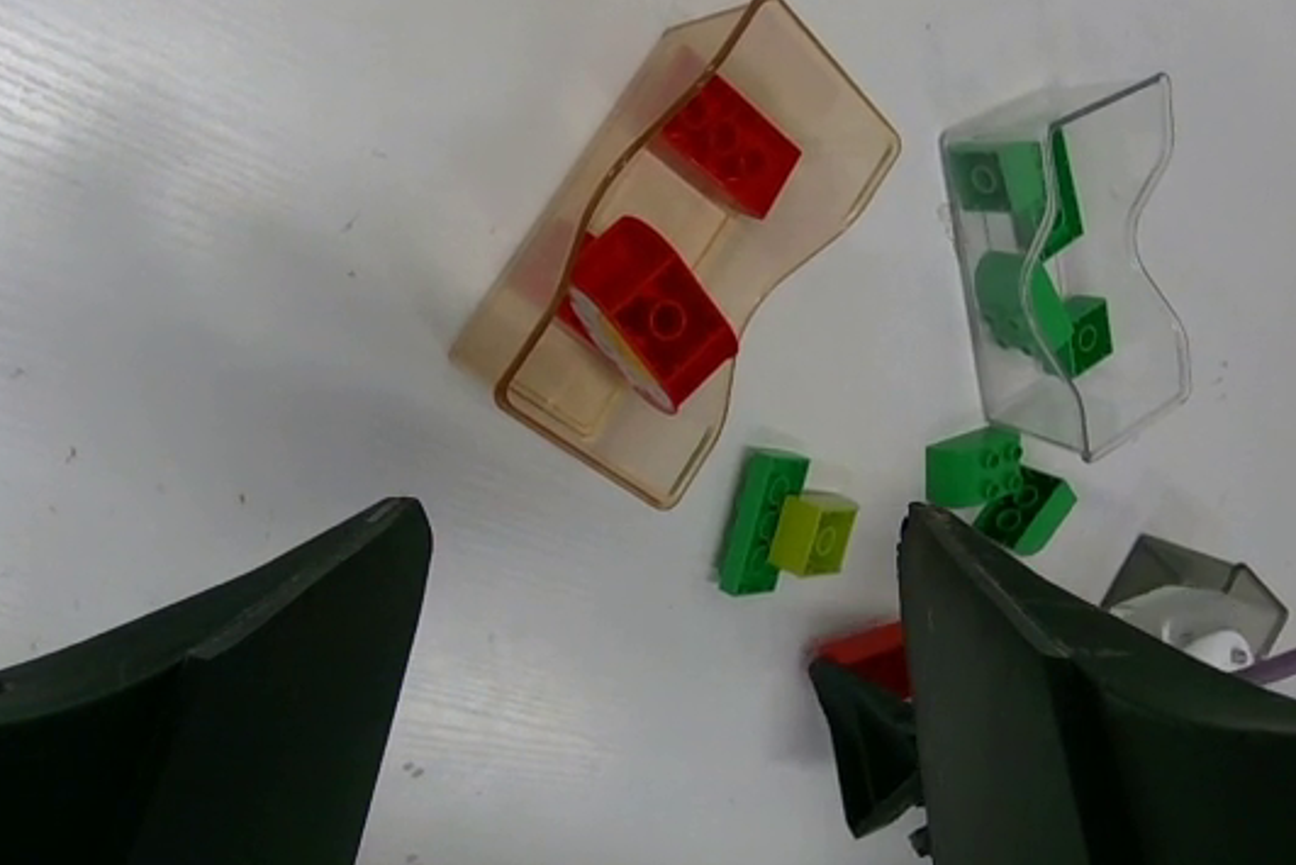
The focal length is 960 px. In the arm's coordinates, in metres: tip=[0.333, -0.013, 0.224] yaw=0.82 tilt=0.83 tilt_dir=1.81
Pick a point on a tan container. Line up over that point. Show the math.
Tan container: at (819, 93)
Where the gripper would land: (346, 350)
Gap right in the picture: about 0.159 m
Gap up in the picture: about 0.089 m
Picture right, in the arm's axes = (cos(yaw), sin(yaw)) = (cos(0.82), sin(0.82)) = (0.682, 0.731)
Picture up, in the arm's axes = (-sin(yaw), cos(yaw)) = (-0.731, 0.682)
Move = gap right * picture right + gap up * picture up = 0.159 * (0.682, 0.731) + 0.089 * (-0.731, 0.682) = (0.043, 0.177) m
Target = tip + move = (0.333, -0.013) + (0.043, 0.177) = (0.376, 0.164) m
Length of the move = sqrt(0.043^2 + 0.177^2) = 0.182 m
Lined up before the move (within 0.02 m)? 0.182 >= 0.02, so no
